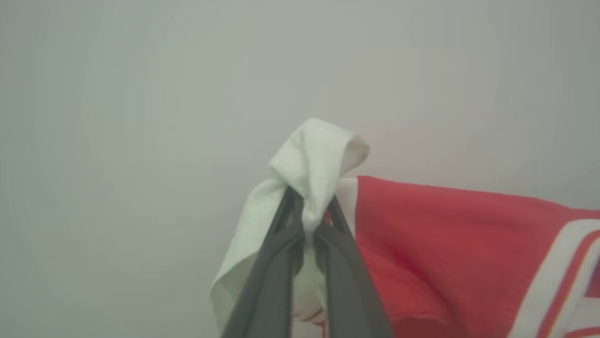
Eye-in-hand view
<question>what is distance of the spot at 448,105 to the camera
[1] 6.6 inches [2] 2.6 inches [3] 4.2 inches [4] 10.5 inches</question>
<answer>4</answer>
<question>Order the spot at 64,235 and the spot at 160,51 by distance to the camera: which is closest?
[1] the spot at 160,51 [2] the spot at 64,235</question>
<answer>1</answer>
<question>Could you estimate how far the spot at 16,322 is from the camera?
[1] 15.1 inches [2] 46.4 inches [3] 26.5 inches [4] 8.6 inches</question>
<answer>1</answer>
<question>Checking: how far is the spot at 196,216 from my camera right now?
[1] 12.8 inches [2] 5.5 inches [3] 8.4 inches</question>
<answer>1</answer>
<question>What distance is the spot at 140,24 from the camera at?
[1] 10.0 inches [2] 6.8 inches</question>
<answer>1</answer>
<question>Please give distance of the spot at 196,216 from the spot at 16,322.
[1] 39.6 inches [2] 22.5 inches [3] 7.2 inches [4] 12.7 inches</question>
<answer>4</answer>
<question>In this picture, how far from the camera is the spot at 259,29?
[1] 10.0 inches [2] 14.2 inches</question>
<answer>1</answer>
